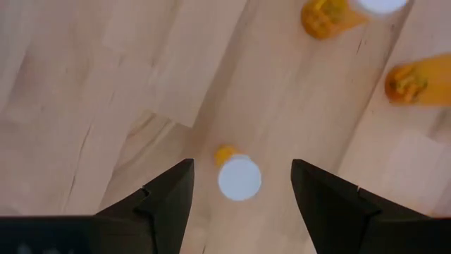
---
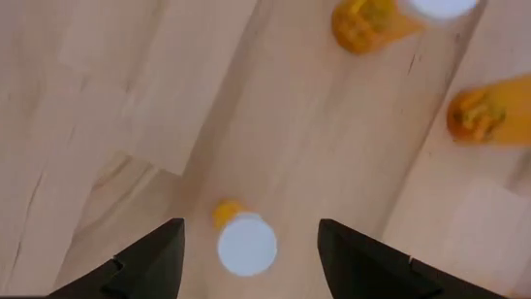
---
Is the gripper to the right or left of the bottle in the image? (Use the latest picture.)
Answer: left
